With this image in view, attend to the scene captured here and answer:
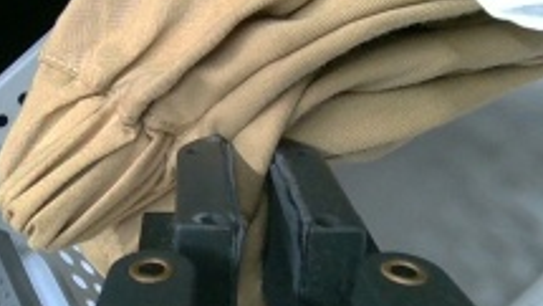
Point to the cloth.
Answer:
[248, 173]

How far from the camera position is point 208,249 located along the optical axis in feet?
0.25

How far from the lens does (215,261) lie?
77 millimetres

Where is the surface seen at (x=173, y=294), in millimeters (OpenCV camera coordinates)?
(-12, 17, 65)

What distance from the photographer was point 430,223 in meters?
0.25

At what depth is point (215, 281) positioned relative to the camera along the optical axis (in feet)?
0.25

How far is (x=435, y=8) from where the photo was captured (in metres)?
0.09

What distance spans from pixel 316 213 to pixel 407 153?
19.3cm

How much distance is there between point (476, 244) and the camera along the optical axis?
236 millimetres

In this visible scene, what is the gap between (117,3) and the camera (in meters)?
0.12

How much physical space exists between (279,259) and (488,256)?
170mm

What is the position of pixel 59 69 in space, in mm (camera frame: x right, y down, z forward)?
(-48, -19, 118)

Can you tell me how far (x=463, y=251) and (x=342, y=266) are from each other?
0.17 metres

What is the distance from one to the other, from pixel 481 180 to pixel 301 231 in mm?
190

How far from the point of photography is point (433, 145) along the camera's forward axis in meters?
0.26
